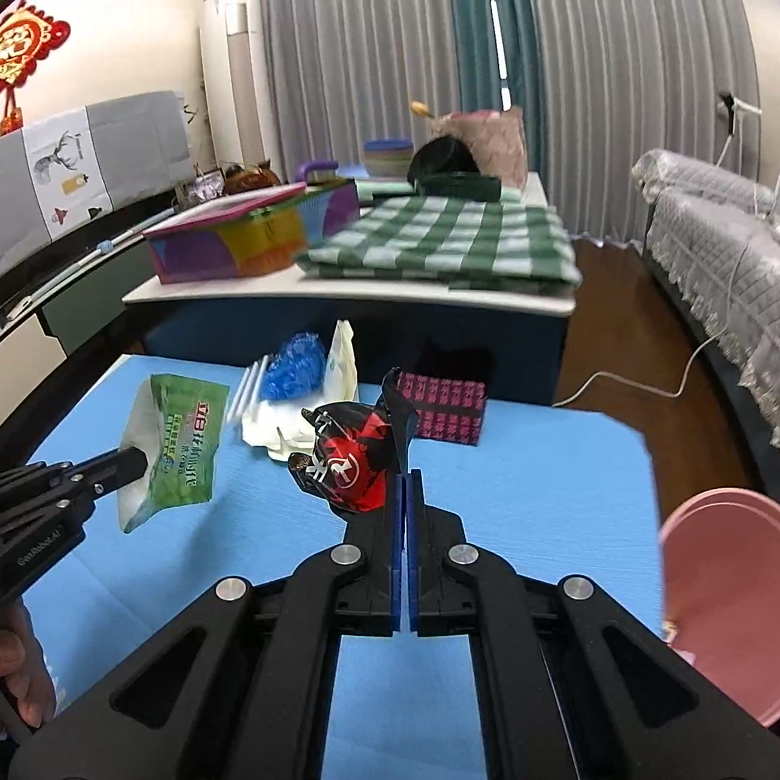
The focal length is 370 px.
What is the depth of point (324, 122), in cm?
174.2
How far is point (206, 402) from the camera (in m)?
0.23
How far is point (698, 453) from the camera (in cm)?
59.7
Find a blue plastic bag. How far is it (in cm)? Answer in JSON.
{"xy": [294, 375], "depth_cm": 32.3}
